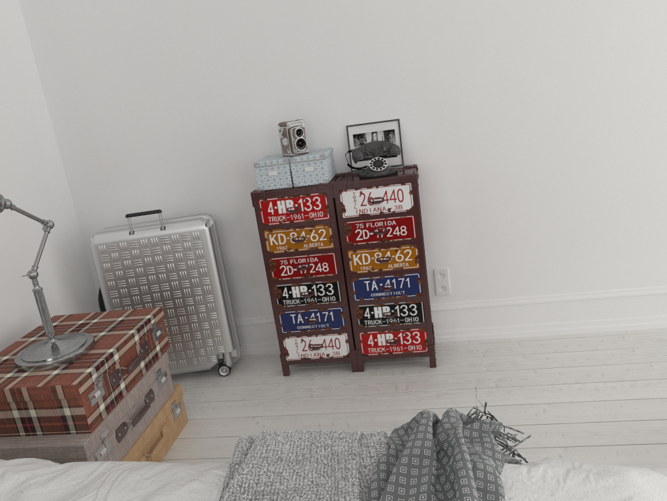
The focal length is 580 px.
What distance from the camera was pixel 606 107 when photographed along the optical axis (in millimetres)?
2579

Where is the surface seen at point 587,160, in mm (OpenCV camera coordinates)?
(1170, -415, 2656)

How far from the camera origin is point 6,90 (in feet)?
8.75

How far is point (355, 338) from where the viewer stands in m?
2.77

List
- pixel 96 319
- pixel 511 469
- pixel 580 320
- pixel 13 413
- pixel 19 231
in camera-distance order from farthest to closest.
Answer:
pixel 580 320, pixel 19 231, pixel 96 319, pixel 13 413, pixel 511 469

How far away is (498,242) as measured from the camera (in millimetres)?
2825

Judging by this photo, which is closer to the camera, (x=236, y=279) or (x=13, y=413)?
(x=13, y=413)

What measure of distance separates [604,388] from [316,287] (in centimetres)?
131

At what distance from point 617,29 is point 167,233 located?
2.21 m

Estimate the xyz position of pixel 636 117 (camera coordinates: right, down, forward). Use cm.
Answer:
(135, -59, 258)

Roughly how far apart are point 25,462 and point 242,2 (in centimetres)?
208

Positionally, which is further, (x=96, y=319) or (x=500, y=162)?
(x=500, y=162)

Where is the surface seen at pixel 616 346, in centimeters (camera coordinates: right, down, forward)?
(132, 45, 270)

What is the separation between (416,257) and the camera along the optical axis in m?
2.61

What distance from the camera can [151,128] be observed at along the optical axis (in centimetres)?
290

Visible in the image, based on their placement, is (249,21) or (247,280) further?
(247,280)

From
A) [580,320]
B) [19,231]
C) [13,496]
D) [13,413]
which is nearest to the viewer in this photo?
[13,496]

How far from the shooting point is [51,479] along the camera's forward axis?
1.41 metres

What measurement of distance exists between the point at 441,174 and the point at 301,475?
185cm

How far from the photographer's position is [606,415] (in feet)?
7.26

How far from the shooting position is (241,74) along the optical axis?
9.06ft

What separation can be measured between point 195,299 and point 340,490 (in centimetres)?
184

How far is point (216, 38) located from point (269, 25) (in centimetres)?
26
